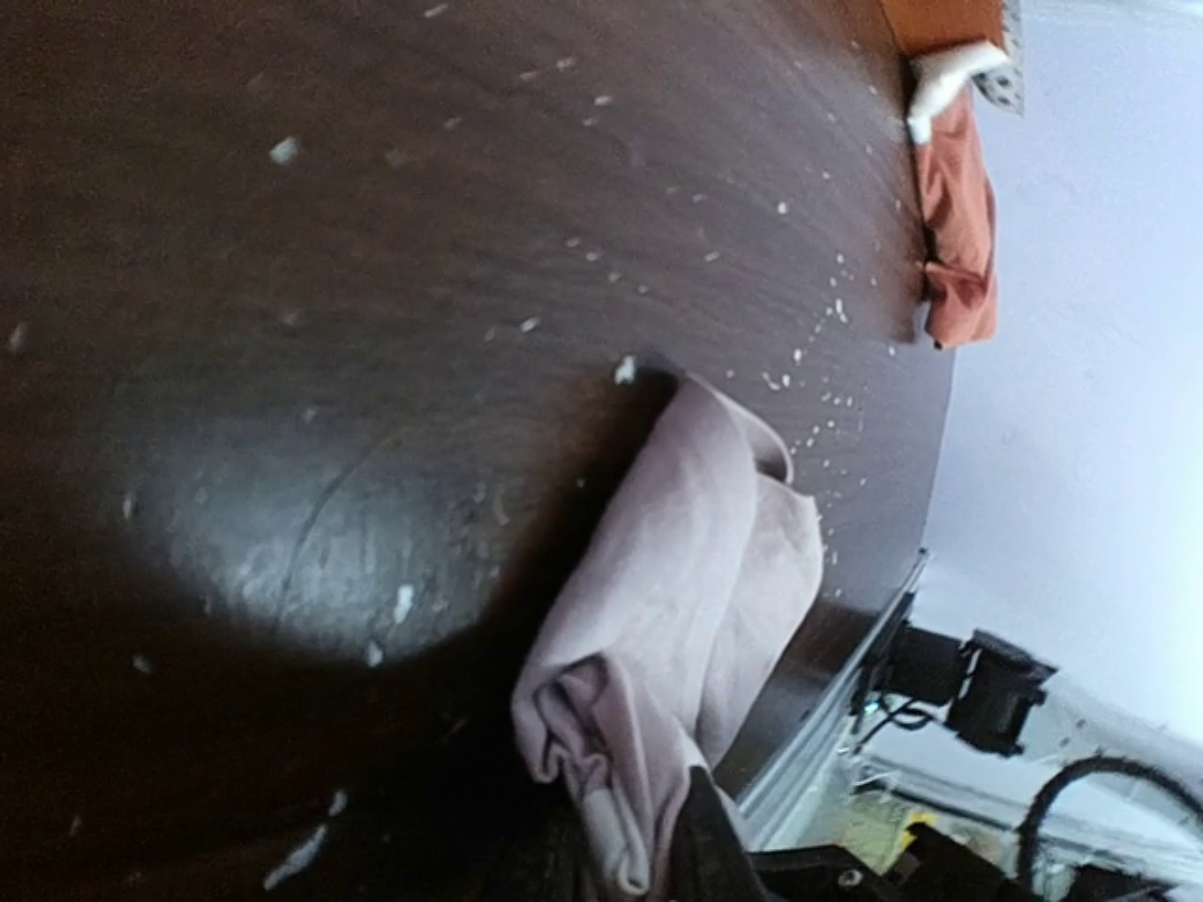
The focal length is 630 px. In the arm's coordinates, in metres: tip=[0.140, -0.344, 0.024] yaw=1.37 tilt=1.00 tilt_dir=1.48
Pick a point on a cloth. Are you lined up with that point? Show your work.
Cloth: pixel (690, 590)
Spot straight below the gripper: (541, 750)
Error right in the picture ≈ 0.026 m
Error up in the picture ≈ 0.025 m
Picture right, in the arm's axes = (cos(yaw), sin(yaw)) = (cos(1.37), sin(1.37)) = (0.199, 0.980)
Picture up, in the arm's axes = (-sin(yaw), cos(yaw)) = (-0.980, 0.199)
Move = error right · picture right + error up · picture up = 0.026 · (0.199, 0.980) + 0.025 · (-0.980, 0.199) = (-0.019, 0.030) m
Target = tip + move = (0.140, -0.344) + (-0.019, 0.030) = (0.121, -0.314) m
Distance to move = √((-0.019)² + 0.030²) = 0.036 m
Lined up (within 0.02 m)? 0.036 ≥ 0.02, so no
